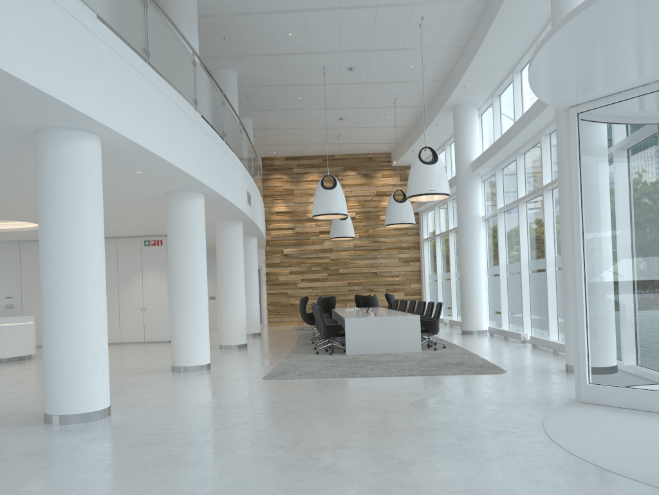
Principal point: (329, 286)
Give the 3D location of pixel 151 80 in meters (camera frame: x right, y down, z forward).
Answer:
(-2.24, -2.60, 7.19)

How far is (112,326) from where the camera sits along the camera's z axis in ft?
53.9

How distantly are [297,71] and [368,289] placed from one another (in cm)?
1040

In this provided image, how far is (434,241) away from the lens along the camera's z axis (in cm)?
2153

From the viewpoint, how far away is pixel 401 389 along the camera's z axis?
23.8 ft

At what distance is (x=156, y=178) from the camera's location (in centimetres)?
873

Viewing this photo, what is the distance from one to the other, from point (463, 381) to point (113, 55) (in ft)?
19.1

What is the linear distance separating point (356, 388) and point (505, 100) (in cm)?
965

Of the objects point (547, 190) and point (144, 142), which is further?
point (547, 190)

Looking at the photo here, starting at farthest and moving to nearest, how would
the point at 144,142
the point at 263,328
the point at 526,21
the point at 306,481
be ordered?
the point at 263,328
the point at 526,21
the point at 144,142
the point at 306,481

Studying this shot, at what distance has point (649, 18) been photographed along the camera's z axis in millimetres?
4058

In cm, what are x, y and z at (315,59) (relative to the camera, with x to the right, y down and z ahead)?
(-34, -530, 1332)

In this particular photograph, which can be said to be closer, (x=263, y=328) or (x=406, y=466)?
(x=406, y=466)

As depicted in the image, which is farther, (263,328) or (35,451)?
(263,328)

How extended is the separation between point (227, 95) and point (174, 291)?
606 centimetres

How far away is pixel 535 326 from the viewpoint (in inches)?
494

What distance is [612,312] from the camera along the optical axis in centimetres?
578

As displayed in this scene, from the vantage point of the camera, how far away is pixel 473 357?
33.3 ft

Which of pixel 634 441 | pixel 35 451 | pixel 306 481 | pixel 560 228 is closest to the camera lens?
pixel 306 481

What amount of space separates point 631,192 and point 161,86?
18.9ft

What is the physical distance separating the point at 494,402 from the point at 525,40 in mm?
8380

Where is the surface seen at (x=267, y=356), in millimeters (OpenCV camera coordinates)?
(-1271, 1423, 11681)

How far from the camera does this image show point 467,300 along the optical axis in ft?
49.9
